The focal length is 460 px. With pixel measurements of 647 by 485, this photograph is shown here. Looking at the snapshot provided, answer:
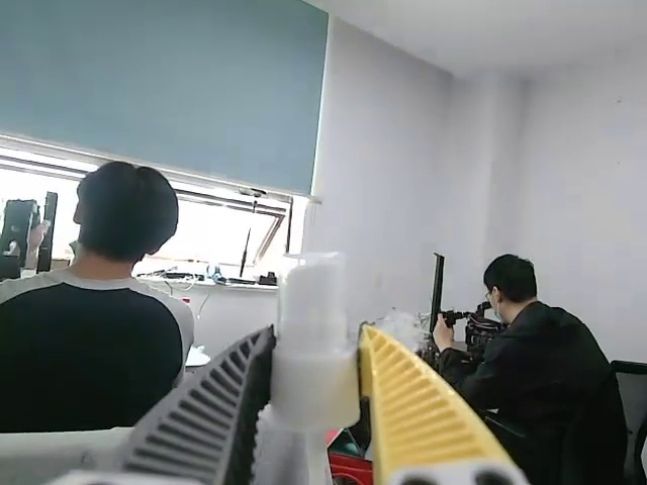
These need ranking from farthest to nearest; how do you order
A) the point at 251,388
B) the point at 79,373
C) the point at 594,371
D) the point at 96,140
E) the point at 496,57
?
the point at 496,57, the point at 96,140, the point at 594,371, the point at 79,373, the point at 251,388

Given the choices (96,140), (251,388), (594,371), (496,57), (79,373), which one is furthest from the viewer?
(496,57)

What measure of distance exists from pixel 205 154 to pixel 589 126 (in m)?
2.237

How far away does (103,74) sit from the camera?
2.158 m

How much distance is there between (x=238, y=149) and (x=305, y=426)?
250.6cm

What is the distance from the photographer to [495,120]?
120.46 inches

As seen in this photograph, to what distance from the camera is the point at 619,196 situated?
8.229 feet

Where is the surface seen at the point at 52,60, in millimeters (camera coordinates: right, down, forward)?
(-1227, -827, 2054)

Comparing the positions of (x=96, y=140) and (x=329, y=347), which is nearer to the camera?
(x=329, y=347)

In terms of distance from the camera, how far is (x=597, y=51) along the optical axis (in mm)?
2772

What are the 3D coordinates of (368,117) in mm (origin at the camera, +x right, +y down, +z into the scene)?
(285, -826, 2986)

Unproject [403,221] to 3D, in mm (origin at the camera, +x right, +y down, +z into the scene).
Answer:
(546, -153, 3150)

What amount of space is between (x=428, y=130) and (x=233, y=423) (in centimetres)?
335.1

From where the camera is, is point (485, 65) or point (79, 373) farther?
point (485, 65)

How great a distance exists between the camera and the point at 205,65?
7.848 ft

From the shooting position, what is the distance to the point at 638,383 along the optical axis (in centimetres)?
163.8

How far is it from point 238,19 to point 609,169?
7.278 feet

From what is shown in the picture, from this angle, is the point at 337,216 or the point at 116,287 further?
the point at 337,216

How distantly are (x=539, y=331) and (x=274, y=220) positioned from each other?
169.7 cm

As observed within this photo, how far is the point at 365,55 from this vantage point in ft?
9.731

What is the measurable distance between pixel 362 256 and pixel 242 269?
0.795 metres

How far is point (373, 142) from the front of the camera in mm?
3014

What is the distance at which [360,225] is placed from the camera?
2.980 meters
